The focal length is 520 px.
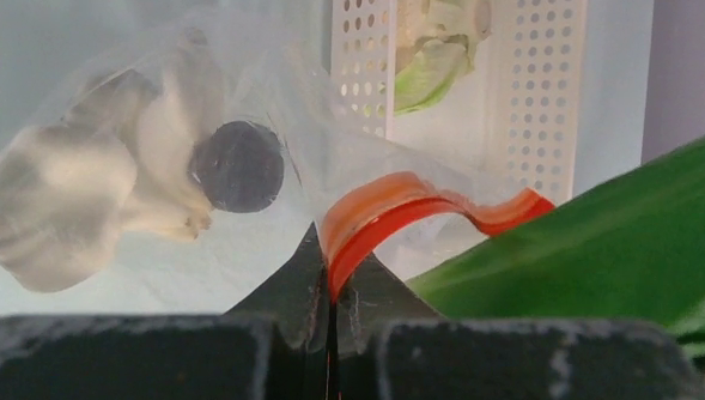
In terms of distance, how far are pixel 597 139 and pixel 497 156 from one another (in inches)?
7.80

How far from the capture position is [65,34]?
280 millimetres

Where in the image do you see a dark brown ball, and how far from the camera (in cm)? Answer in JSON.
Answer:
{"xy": [238, 167], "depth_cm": 31.6}

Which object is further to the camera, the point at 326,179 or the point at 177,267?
the point at 326,179

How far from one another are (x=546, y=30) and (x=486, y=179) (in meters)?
0.144

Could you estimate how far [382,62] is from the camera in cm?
32.8

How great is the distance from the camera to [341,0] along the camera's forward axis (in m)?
0.362

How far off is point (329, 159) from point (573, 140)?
211 mm

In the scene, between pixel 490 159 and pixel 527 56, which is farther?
pixel 490 159

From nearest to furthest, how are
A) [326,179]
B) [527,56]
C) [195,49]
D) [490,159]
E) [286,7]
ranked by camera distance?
[195,49] < [286,7] < [326,179] < [527,56] < [490,159]

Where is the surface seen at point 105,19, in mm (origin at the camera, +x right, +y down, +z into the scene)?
(-145, -106, 291)

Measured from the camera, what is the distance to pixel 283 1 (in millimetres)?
354

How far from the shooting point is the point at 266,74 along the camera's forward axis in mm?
358

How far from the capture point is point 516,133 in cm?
47.7

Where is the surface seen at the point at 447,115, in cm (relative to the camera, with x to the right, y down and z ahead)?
(8.4, -7.6, 45.9)

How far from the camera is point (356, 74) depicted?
35.2cm

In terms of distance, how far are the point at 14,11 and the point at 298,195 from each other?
0.686 feet

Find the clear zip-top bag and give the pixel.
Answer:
(190, 117)

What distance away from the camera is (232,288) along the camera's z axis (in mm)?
368
